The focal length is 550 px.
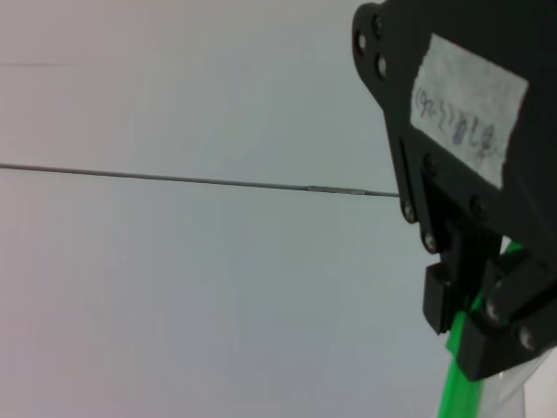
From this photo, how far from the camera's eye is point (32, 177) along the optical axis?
419 mm

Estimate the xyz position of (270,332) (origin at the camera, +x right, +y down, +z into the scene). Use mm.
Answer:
(-6, 88, 394)

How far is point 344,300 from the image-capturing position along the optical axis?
40.3 cm

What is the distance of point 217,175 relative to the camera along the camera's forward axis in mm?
425

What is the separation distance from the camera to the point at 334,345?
393 mm

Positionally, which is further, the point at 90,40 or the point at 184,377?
the point at 90,40

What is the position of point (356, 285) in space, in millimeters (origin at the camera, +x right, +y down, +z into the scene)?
(57, 56, 407)

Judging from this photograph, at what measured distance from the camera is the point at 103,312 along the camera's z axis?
0.39 metres

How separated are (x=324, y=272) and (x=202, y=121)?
0.15m

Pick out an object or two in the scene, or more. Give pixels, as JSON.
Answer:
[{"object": "green strip", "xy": [457, 399]}]

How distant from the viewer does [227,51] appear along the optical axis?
451 mm

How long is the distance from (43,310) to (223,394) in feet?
0.46

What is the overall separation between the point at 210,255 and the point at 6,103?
0.657ft

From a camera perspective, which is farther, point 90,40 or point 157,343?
point 90,40

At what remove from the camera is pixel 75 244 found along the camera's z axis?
16.01 inches

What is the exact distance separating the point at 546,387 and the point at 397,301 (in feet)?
0.35

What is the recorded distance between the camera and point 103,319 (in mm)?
392

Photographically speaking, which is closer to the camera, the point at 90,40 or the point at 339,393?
the point at 339,393
